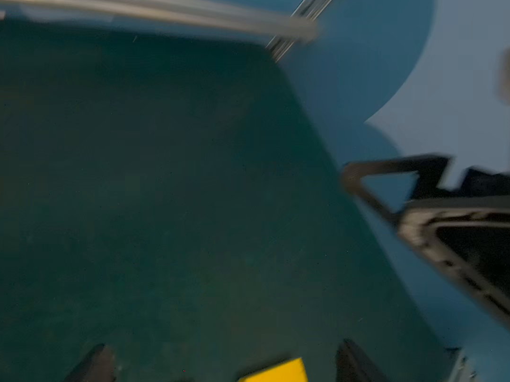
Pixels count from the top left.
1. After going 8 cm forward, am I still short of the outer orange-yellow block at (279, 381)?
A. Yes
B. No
A
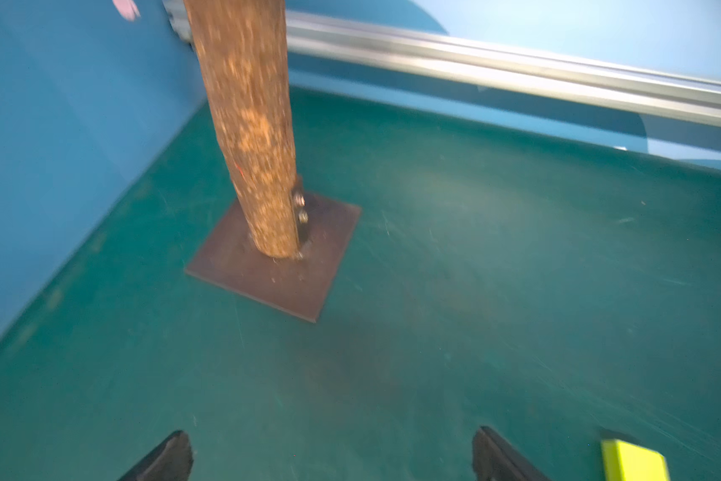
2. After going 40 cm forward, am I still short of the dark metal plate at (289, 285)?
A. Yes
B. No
B
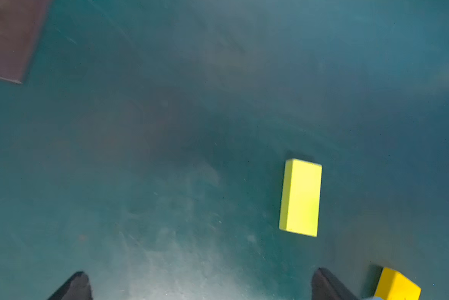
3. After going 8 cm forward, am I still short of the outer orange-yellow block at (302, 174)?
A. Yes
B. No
A
